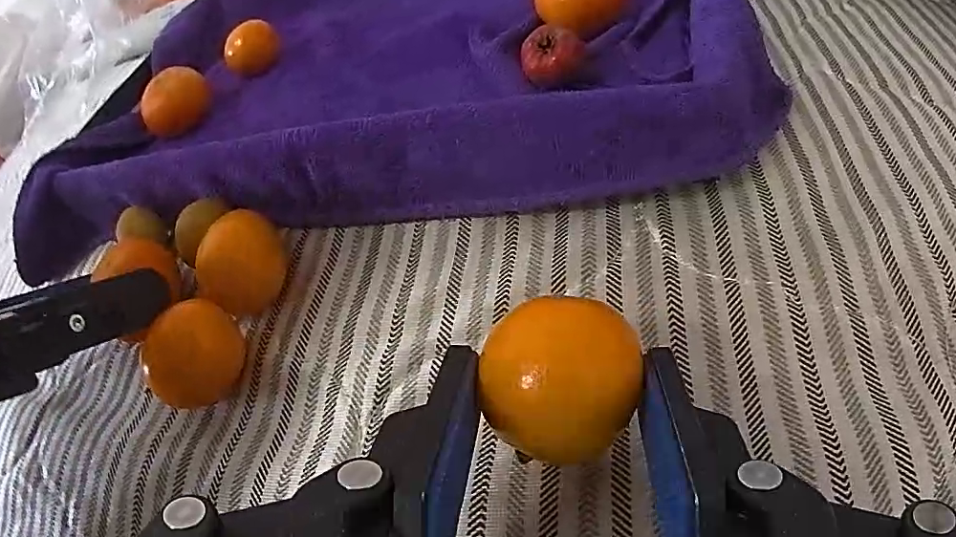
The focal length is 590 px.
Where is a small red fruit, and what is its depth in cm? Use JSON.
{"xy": [550, 53], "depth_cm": 20.0}
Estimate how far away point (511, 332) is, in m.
0.110
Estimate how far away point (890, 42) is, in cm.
21.9
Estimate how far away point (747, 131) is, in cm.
16.8
